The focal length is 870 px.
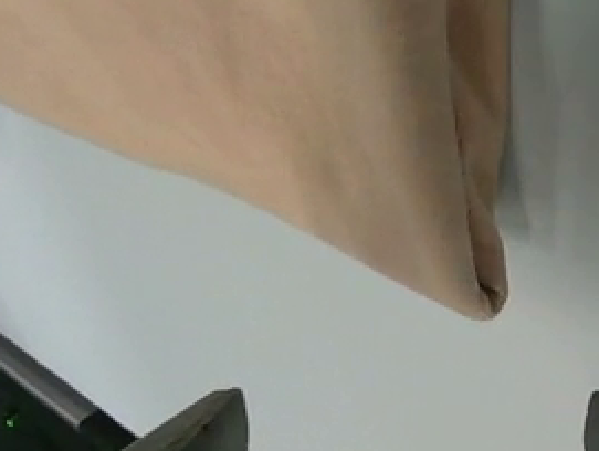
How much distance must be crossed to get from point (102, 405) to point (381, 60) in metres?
0.320

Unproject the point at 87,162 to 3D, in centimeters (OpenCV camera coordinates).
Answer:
(-7.0, -1.9, 30.2)

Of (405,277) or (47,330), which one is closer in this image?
(405,277)

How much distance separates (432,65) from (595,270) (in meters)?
0.052

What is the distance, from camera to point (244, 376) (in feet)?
0.972

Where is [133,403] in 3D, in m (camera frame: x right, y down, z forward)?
(-0.074, 0.081, 0.391)

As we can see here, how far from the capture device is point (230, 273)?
26.7cm

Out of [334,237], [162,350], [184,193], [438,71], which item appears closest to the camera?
[438,71]

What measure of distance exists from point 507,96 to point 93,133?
0.429 ft

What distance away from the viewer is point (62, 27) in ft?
0.780

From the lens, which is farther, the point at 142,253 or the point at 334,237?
the point at 142,253

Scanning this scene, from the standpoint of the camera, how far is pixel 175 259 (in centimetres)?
29.0

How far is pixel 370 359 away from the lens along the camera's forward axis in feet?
0.768

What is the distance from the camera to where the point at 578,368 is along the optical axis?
0.581 feet

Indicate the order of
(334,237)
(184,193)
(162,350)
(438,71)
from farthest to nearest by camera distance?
(162,350)
(184,193)
(334,237)
(438,71)

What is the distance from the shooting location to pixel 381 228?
170 millimetres

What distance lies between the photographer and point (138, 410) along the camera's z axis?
0.394 metres

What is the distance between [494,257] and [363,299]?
66 mm

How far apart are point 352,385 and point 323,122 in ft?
0.333

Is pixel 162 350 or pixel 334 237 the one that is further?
pixel 162 350

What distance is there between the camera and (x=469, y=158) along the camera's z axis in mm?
159

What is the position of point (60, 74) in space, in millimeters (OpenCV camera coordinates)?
(-64, -40, 247)
